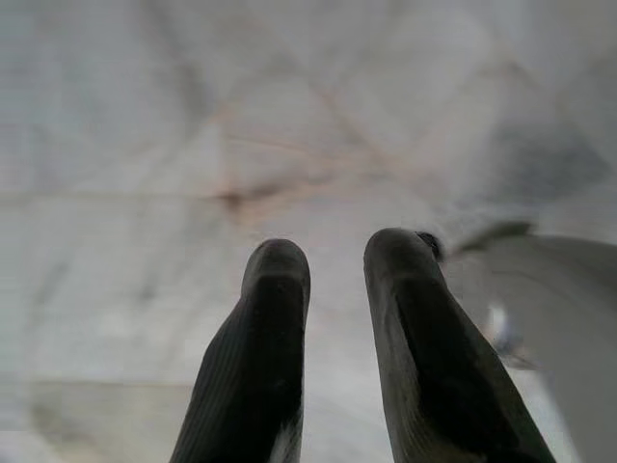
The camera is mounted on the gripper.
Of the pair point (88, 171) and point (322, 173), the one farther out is point (88, 171).
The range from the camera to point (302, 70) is 25 inches.
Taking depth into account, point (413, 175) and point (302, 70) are 10 inches apart.
